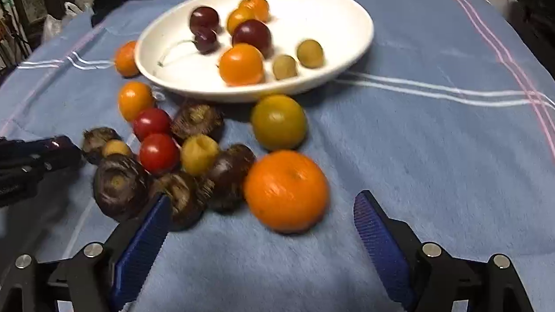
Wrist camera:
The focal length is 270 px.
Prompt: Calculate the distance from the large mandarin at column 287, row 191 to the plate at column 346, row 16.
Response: Roughly 24.0 centimeters

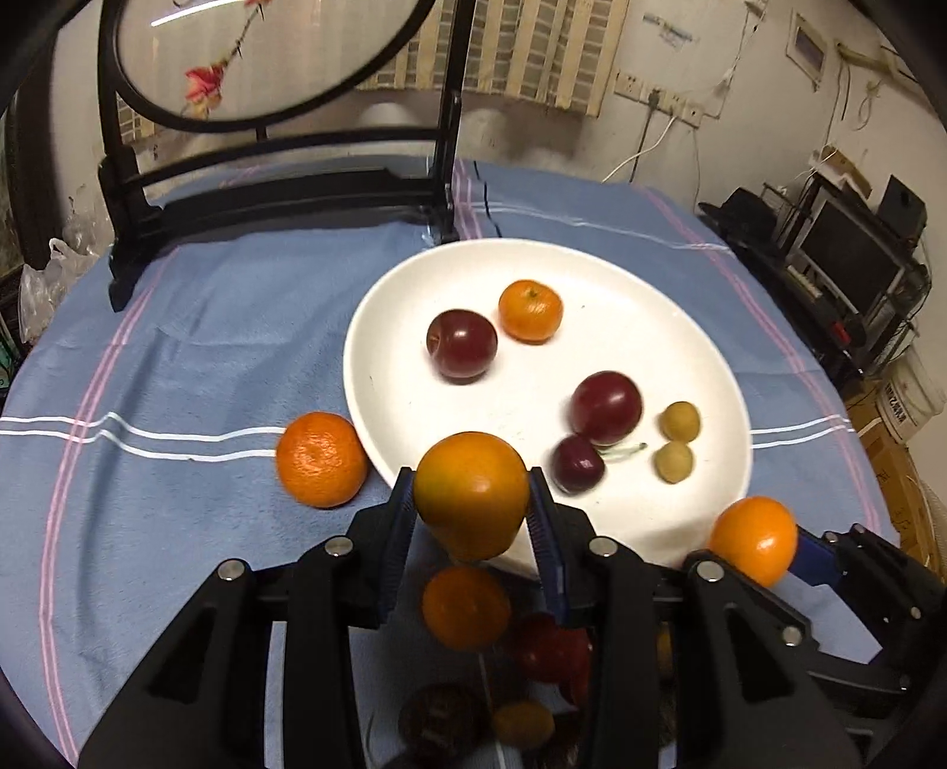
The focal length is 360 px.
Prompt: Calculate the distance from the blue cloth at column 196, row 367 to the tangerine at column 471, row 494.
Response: Roughly 21.4 centimeters

